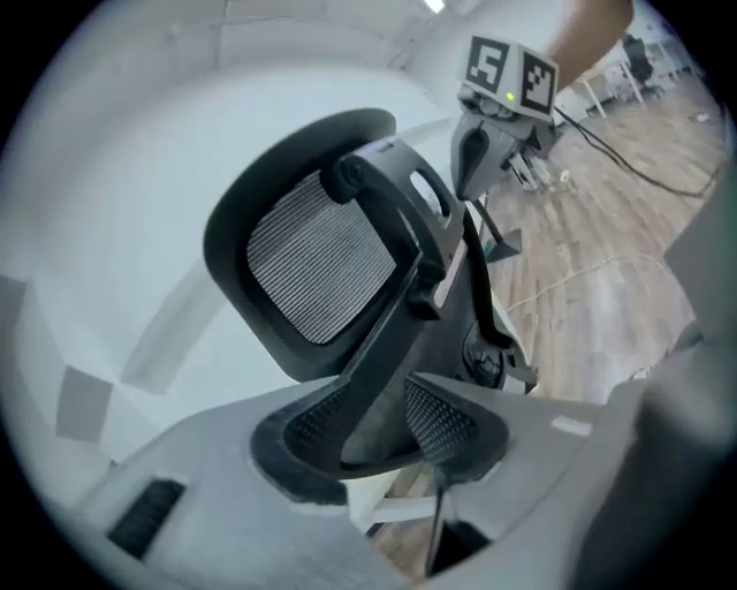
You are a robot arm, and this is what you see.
point (238, 365) depth estimate: 0.58 meters.
farther from camera (point (227, 348) vs point (494, 270)): Point (494, 270).
nearer of point (245, 365) and point (499, 242): Point (245, 365).
point (222, 305) distance from viewpoint: 0.59 meters.
straight-line distance point (245, 365) to point (227, 348): 0.10 meters.
point (222, 305) to point (499, 242) straight line: 2.24 meters.
point (499, 280) camera depth: 1.34 meters.
